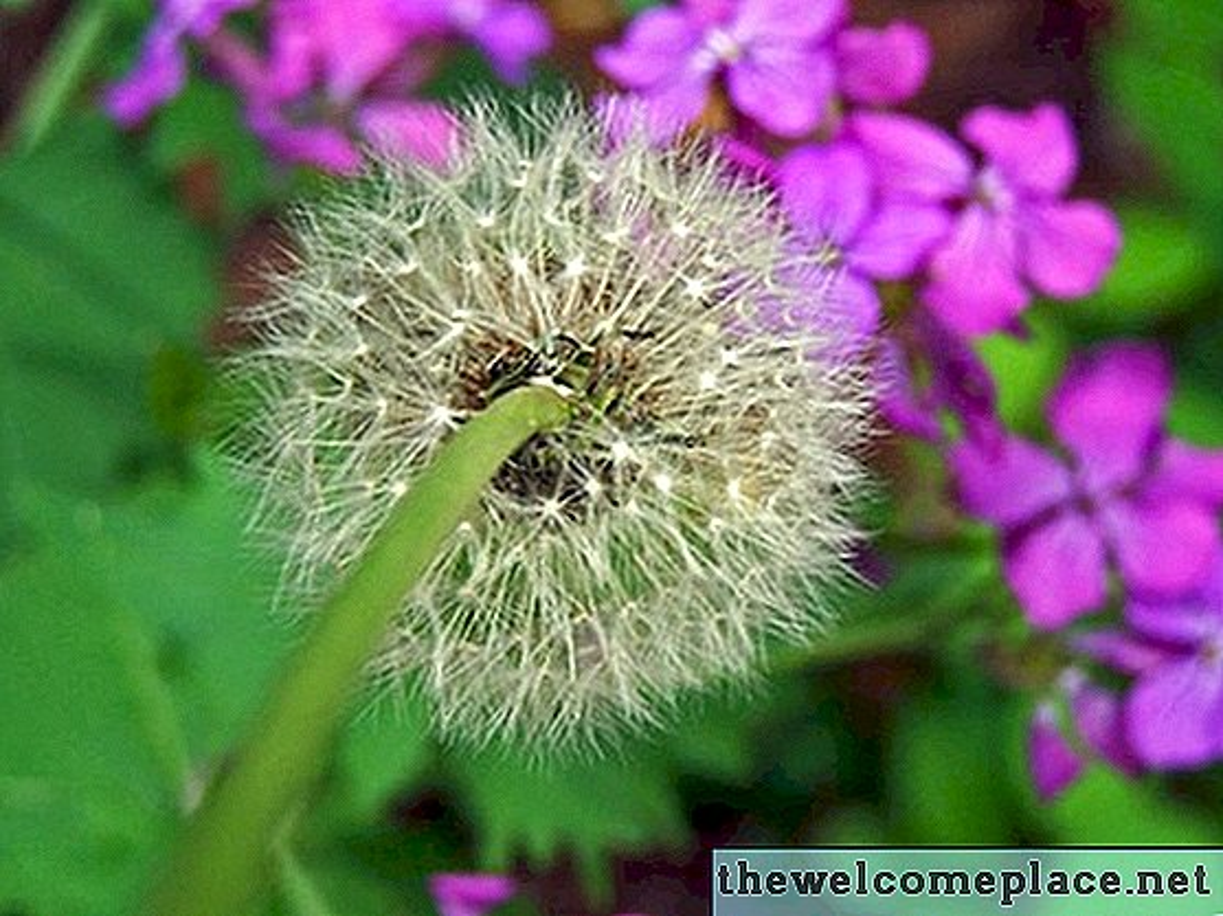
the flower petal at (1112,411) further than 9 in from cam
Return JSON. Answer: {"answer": true}
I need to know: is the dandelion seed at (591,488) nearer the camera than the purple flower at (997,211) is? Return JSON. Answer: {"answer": true}
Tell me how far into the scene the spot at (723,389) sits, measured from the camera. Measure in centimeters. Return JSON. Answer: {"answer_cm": 23.8}
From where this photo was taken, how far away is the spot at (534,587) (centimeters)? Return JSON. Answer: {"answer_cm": 23.8}
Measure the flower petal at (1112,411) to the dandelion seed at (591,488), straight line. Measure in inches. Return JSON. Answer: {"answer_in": 3.8}
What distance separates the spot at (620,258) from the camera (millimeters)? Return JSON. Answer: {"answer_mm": 242}
